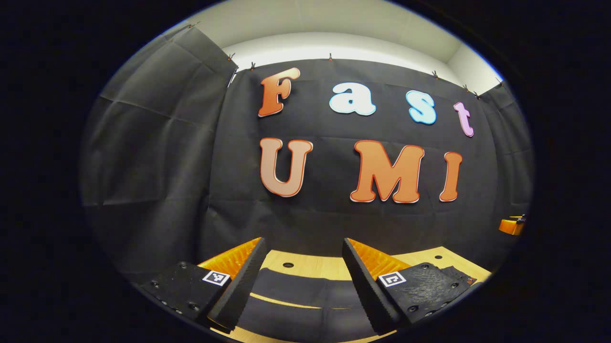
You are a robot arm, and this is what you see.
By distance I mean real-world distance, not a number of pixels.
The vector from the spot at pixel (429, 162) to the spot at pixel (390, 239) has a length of 54.0 cm.
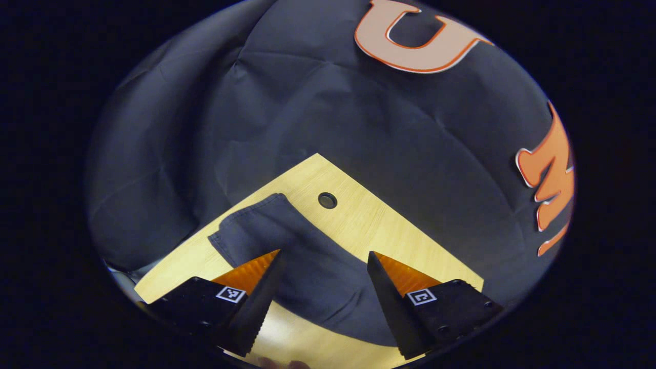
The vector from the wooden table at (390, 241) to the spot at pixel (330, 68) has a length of 54.2 cm.
